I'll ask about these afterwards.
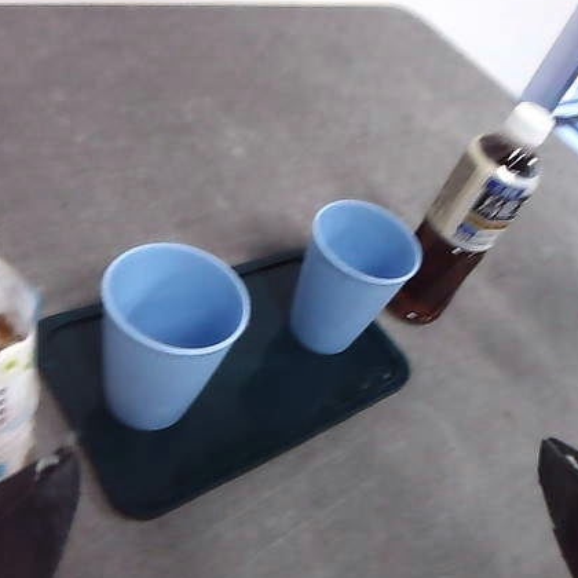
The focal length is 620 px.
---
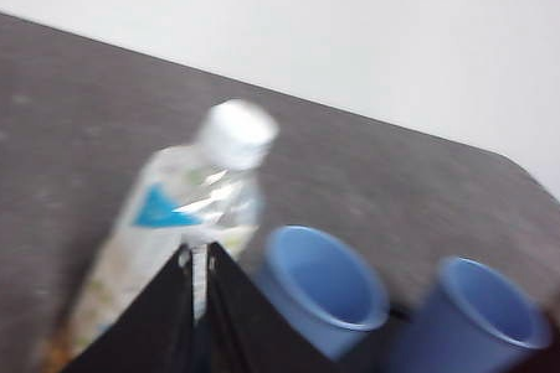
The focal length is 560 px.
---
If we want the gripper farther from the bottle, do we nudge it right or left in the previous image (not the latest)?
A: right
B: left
B

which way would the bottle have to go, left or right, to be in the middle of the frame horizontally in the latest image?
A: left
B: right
B

